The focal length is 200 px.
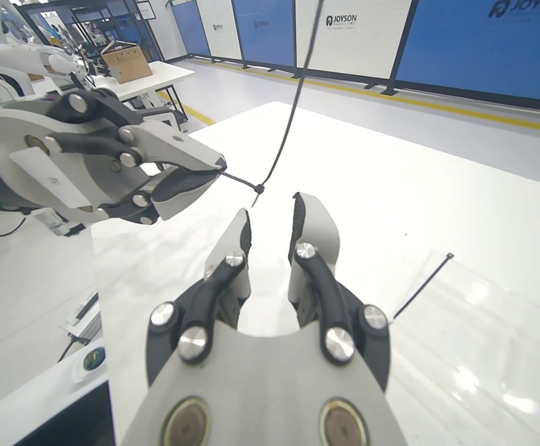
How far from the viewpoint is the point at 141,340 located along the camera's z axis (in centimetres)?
20.8

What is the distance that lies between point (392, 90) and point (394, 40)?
412 mm

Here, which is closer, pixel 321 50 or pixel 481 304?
pixel 481 304

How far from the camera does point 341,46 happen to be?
213.7cm

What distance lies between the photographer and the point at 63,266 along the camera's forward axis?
1.143 m

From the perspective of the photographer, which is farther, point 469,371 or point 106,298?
point 106,298

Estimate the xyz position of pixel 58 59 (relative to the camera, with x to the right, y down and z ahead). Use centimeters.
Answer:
(-104.0, -74.7, 89.7)

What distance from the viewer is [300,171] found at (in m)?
0.371

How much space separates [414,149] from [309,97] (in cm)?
219.3

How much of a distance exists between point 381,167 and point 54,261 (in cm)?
183.2

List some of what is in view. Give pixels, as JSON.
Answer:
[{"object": "zip tie", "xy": [287, 127]}]

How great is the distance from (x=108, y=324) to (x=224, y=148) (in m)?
0.386

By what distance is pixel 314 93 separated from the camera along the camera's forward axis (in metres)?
2.238

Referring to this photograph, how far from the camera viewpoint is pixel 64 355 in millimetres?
850

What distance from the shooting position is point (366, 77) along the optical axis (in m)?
2.133

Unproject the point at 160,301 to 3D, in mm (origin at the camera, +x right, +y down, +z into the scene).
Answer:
(-139, 110, 234)

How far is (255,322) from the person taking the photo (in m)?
0.206
